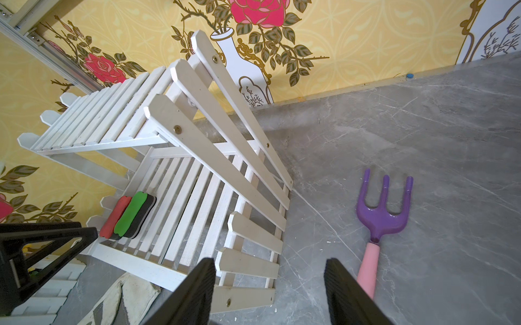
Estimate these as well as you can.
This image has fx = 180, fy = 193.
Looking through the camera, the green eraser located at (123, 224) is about 12.0 inches away.
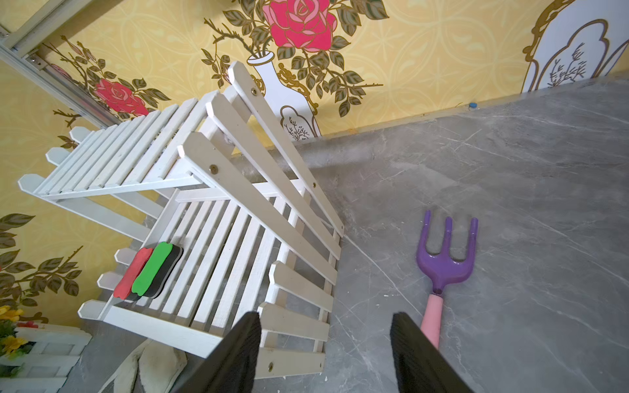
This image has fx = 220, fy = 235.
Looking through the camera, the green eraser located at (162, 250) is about 13.0 inches away.
